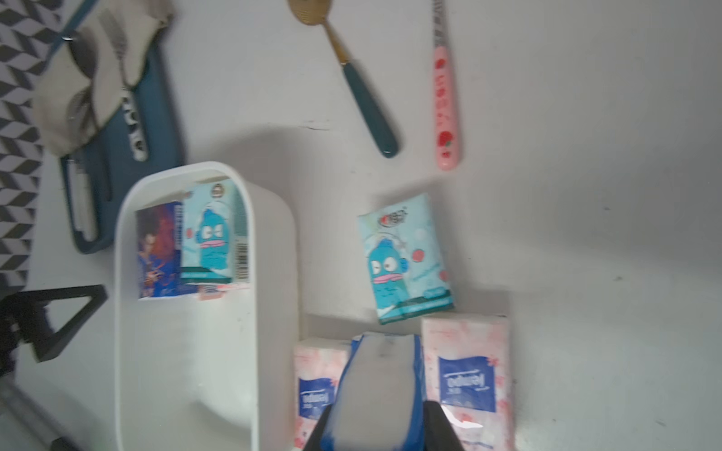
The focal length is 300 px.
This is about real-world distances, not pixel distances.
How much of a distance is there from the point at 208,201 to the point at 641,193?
269 millimetres

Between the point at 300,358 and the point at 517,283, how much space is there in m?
0.15

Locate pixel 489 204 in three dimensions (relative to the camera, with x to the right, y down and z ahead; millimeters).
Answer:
(82, -12, 197)

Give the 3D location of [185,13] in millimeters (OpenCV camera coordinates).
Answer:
(-193, -216, 333)

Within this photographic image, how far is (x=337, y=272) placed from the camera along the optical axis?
0.791 feet

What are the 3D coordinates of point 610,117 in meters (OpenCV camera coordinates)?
(0.139, -0.056, 0.176)

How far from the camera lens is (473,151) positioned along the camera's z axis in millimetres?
203

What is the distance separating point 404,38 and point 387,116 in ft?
0.17

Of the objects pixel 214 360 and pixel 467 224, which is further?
pixel 214 360

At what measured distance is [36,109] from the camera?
0.40 metres

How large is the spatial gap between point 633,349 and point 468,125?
150mm

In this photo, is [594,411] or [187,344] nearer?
[594,411]

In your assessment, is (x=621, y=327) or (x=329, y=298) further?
(x=329, y=298)

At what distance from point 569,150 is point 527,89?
43 mm

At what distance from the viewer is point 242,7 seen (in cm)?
29.7

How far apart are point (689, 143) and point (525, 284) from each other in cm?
10.4

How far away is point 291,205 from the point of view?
0.26 meters

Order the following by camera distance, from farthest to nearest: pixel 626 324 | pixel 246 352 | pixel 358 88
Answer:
pixel 246 352 > pixel 358 88 > pixel 626 324

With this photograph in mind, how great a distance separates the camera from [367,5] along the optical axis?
0.24 m

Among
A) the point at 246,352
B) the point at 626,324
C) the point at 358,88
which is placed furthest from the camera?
the point at 246,352

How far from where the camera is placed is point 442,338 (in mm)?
189

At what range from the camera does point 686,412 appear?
0.506 ft

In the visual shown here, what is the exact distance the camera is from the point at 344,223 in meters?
0.24
